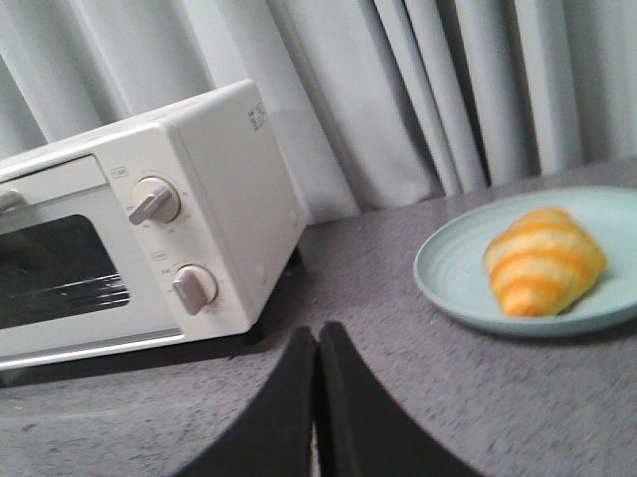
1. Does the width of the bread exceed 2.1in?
Yes.
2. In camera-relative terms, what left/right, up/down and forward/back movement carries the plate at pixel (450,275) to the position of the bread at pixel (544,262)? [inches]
right by 2, up by 1, back by 4
